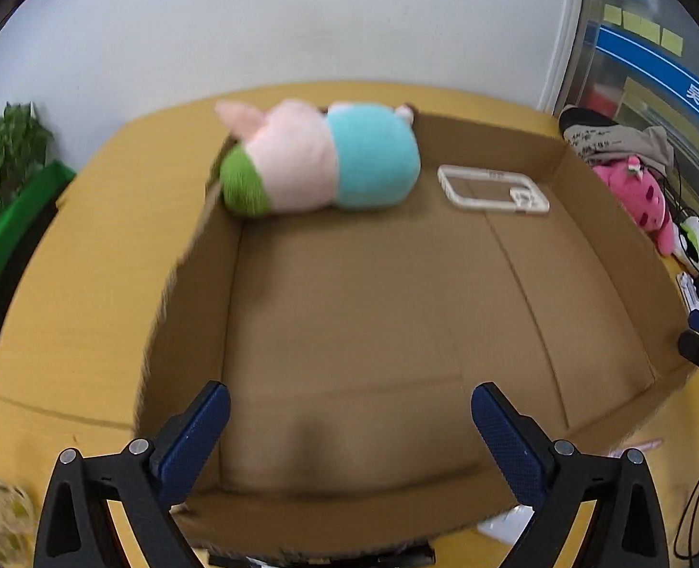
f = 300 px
Input: Is pixel (303, 113) more remote from the camera than pixel (263, 470)?
A) Yes
B) No
Output: A)
Input: Is pixel (239, 253) more remote from the camera than pixel (296, 47)?
A) No
B) Yes
Output: A)
Input: Is pixel (510, 457) more remote from the camera than pixel (198, 267)?
A) Yes
B) No
Output: B)
Input: Depth reading at pixel (185, 151)?
A) 40 cm
B) 21 cm
Output: A)
